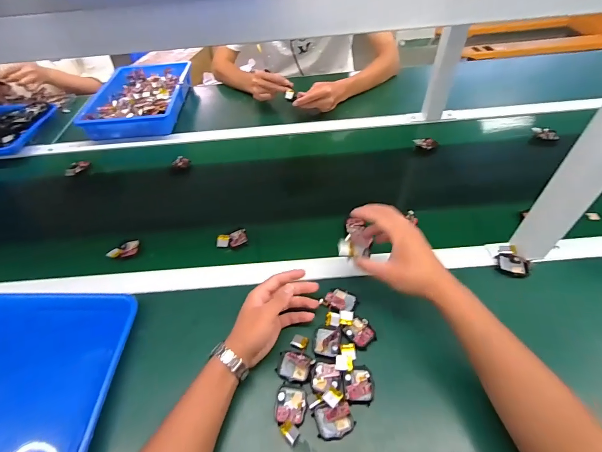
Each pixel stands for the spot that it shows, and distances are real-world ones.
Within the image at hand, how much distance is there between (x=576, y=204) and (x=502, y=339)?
0.793 ft

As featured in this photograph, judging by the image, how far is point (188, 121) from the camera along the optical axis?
978 millimetres

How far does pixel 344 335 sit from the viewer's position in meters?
0.486

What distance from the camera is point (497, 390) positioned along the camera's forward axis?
0.385m

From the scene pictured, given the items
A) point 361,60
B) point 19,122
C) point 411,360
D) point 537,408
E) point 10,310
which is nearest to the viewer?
point 537,408

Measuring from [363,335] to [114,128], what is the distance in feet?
2.545

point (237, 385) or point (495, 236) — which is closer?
point (237, 385)

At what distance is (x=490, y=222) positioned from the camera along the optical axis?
27.30 inches

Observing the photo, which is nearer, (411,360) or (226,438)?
(226,438)

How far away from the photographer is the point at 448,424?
0.439 metres

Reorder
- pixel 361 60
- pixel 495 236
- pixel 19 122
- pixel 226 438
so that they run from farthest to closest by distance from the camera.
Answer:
pixel 361 60 > pixel 19 122 > pixel 495 236 > pixel 226 438

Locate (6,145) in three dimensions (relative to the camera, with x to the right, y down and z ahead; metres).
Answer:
(-0.756, -0.208, 0.796)

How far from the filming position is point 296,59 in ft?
3.452

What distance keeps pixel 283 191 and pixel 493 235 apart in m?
0.480

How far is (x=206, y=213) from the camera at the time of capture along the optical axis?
2.663 feet

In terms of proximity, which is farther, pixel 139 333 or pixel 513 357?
pixel 139 333

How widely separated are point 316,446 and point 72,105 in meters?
1.105

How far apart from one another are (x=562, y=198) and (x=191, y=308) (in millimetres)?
580

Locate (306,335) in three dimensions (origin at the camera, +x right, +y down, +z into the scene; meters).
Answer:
(0.006, 0.158, 0.490)

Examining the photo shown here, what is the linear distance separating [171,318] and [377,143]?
3.100ft

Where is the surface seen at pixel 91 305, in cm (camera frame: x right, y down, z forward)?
(-42.3, 15.8, 64.9)

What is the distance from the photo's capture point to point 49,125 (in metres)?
0.852

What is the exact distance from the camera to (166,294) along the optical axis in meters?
0.527
